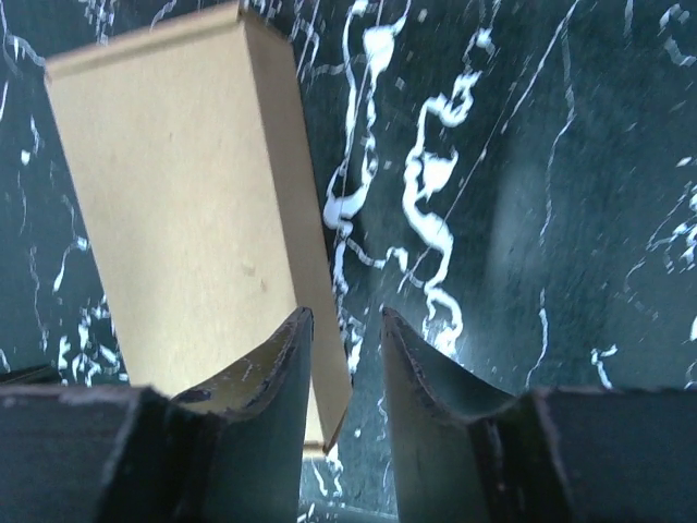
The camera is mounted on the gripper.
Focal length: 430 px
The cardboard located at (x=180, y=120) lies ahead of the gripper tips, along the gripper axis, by 7 centimeters.
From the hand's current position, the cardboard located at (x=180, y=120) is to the left.
